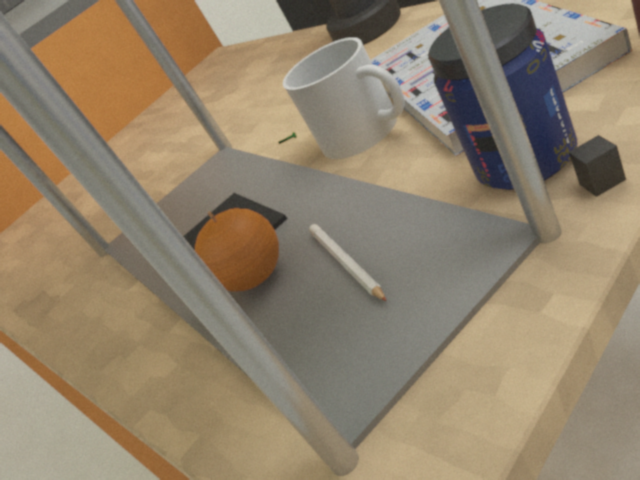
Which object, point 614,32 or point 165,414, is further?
point 614,32

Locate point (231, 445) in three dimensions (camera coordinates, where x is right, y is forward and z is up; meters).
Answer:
(-0.056, 0.398, -0.130)

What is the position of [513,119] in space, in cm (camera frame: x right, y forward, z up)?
(10.6, 34.6, 6.6)

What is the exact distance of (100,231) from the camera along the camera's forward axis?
0.784 meters

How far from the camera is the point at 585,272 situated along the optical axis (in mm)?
363

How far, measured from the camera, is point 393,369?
14.64 inches

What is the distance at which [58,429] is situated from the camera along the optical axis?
1632 mm

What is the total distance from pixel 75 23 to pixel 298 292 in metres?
0.774

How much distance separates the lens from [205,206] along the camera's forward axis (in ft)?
2.208

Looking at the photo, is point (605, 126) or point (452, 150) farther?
point (452, 150)

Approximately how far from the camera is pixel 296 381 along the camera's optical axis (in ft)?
1.008

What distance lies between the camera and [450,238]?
0.436 m

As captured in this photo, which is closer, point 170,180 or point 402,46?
point 402,46

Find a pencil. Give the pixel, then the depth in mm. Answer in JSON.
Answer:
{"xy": [347, 262], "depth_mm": 459}

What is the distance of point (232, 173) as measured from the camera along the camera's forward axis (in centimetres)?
70.4

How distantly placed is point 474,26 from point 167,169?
588mm

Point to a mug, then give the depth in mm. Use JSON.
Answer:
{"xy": [344, 98], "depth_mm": 573}

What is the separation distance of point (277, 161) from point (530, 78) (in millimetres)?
327

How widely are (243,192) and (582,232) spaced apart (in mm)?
361
